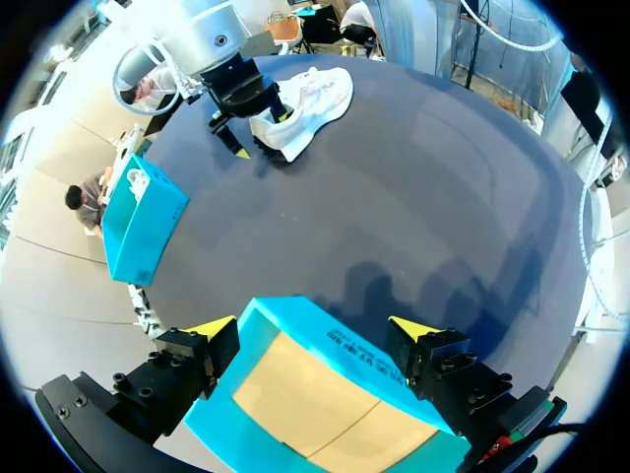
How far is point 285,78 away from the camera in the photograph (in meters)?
0.51

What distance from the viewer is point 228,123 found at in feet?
1.73

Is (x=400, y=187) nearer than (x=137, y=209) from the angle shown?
Yes

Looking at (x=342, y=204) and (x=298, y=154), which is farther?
(x=298, y=154)

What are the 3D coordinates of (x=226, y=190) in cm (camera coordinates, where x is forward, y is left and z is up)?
(44.9, 20.2, 11.9)

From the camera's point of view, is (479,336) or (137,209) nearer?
(479,336)

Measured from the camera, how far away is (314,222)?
1.189 feet

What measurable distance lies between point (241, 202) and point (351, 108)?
326 mm

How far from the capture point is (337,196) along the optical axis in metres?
0.36

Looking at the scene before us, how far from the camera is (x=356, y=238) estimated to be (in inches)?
13.12

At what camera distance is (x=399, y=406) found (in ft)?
0.46

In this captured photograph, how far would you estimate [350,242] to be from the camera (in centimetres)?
33.5

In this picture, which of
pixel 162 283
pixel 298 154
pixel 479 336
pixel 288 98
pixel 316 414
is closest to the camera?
pixel 479 336

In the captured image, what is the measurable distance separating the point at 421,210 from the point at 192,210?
1.724ft

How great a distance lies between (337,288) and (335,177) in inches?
7.75

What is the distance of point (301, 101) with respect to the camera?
32.2cm

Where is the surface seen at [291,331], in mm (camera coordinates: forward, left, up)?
(190, 21, -88)

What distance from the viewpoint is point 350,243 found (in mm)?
335

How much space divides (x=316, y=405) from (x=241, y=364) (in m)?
0.15

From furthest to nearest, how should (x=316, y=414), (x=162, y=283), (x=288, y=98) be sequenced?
(x=162, y=283) > (x=288, y=98) > (x=316, y=414)

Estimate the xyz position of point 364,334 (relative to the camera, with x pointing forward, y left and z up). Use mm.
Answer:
(294, -80, -145)

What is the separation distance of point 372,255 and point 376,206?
8.4 centimetres

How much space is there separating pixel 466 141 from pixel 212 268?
1.979ft
